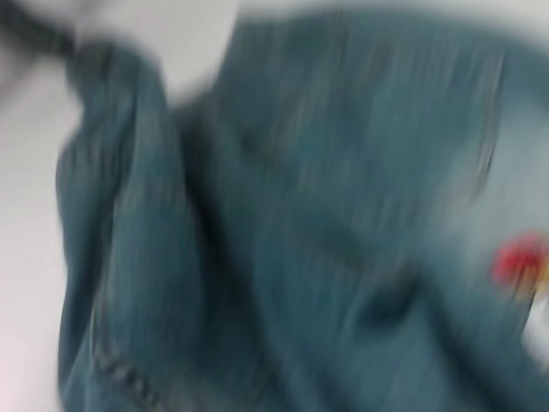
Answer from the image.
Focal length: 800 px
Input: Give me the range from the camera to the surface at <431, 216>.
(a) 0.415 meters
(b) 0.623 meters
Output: (a)
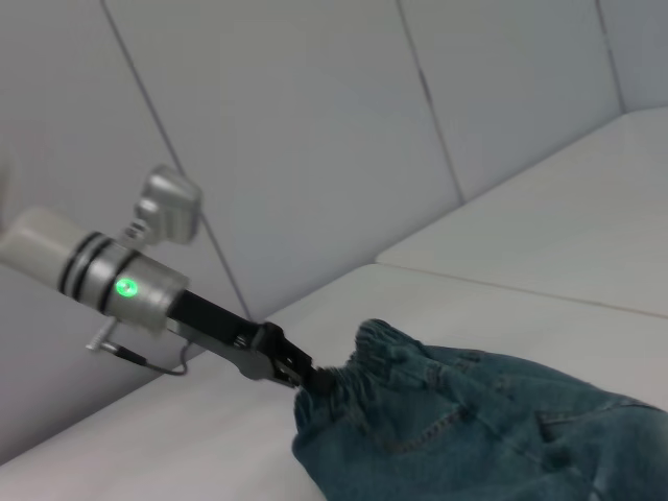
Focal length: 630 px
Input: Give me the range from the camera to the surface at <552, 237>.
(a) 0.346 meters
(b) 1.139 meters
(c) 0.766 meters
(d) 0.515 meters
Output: (c)
